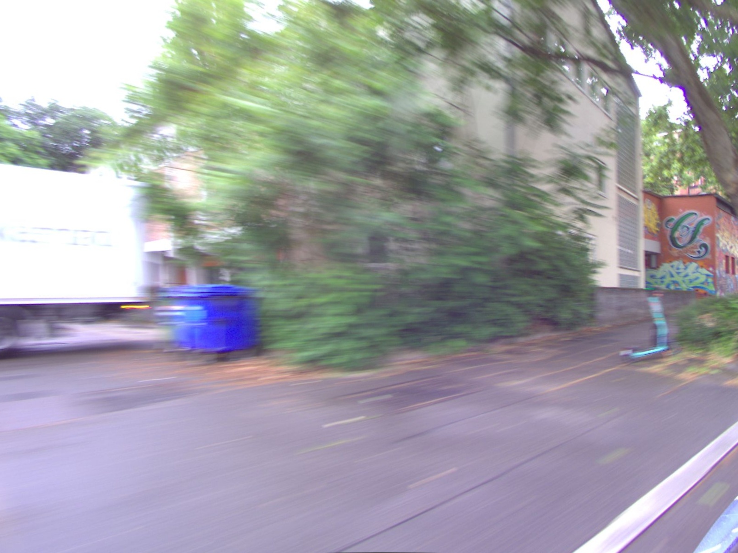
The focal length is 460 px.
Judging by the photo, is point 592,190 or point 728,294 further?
point 592,190

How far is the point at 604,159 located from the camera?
16388 mm

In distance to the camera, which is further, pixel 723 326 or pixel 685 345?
pixel 685 345

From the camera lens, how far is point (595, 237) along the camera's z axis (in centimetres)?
1508

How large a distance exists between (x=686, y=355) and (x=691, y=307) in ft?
6.21

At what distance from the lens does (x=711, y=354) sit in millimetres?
7277

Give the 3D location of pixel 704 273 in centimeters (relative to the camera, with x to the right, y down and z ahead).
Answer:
(1731, -13, 2136)

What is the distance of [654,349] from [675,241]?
19.1 m

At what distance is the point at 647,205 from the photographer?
2138cm

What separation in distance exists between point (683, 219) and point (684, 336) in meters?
17.5

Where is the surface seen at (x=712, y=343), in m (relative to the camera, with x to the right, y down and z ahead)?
(6.45, 1.15, 7.77)

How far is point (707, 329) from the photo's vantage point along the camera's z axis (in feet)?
26.0

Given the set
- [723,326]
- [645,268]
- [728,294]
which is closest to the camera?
[723,326]

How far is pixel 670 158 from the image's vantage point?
23.2 metres

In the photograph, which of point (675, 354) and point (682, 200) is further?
point (682, 200)

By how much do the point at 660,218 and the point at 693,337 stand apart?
17927 mm

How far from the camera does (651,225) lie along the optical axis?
21618 millimetres

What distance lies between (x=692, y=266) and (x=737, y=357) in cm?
1807

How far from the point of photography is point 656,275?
75.6ft

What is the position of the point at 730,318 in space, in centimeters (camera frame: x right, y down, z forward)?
(718, 76, 822)

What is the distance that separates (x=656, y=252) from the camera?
23.0 metres

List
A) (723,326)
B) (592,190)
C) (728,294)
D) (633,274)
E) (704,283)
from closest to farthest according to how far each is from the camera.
1. (723,326)
2. (728,294)
3. (592,190)
4. (633,274)
5. (704,283)

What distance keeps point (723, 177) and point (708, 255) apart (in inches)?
592
